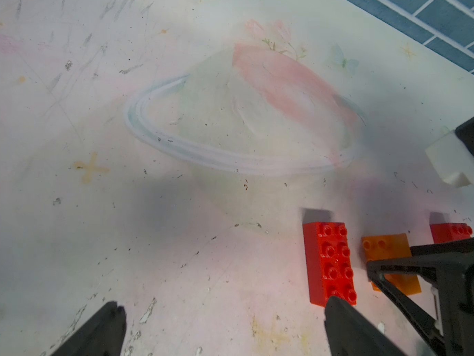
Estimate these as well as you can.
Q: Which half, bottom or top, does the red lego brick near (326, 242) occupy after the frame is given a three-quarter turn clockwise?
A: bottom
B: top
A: B: top
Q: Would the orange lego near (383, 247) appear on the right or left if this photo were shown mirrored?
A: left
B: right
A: A: left
